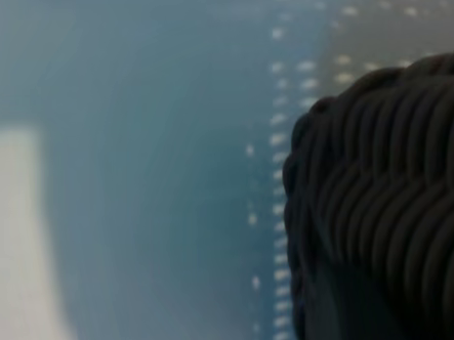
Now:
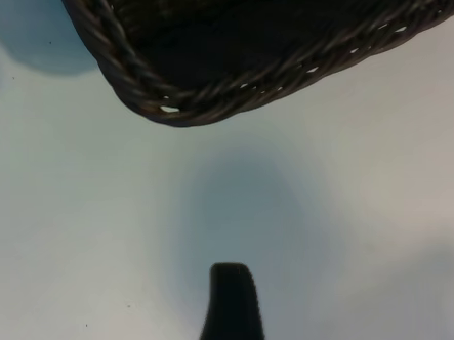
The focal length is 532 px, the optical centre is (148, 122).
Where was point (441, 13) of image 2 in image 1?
out of view
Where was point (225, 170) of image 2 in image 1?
out of view
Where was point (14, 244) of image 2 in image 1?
out of view
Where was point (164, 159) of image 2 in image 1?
out of view
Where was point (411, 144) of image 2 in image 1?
out of view
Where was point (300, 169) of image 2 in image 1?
out of view
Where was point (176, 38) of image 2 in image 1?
out of view
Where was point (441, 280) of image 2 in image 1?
out of view
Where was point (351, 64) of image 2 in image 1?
out of view
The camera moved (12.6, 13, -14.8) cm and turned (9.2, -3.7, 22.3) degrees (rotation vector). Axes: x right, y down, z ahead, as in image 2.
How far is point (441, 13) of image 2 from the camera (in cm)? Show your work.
Same point in image 1: out of view, so can't triangulate
Depth by eye ≈ 25.2 cm
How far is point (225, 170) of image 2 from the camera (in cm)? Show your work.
Same point in image 1: out of view, so can't triangulate
Depth by eye ≈ 32.5 cm
